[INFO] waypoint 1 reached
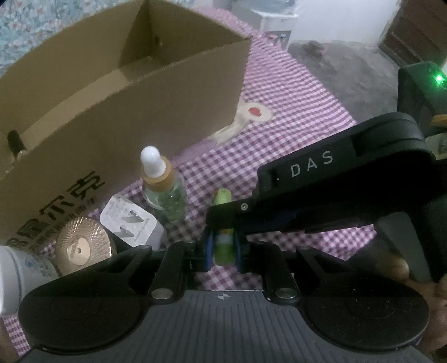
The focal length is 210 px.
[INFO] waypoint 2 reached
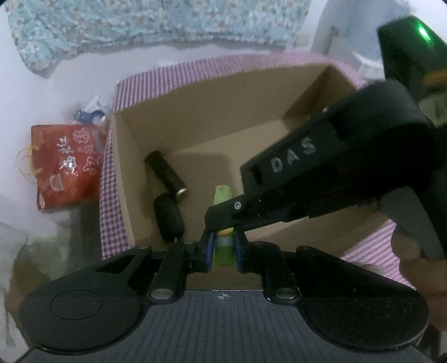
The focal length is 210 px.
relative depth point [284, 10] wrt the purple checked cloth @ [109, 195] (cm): 35.9
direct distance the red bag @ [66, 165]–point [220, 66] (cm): 52.6
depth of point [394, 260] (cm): 23.1
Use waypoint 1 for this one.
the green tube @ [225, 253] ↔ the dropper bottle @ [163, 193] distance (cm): 5.6
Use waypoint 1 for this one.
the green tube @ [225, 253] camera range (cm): 13.4
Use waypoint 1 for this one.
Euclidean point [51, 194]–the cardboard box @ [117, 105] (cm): 8.6
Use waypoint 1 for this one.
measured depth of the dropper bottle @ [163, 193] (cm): 12.9
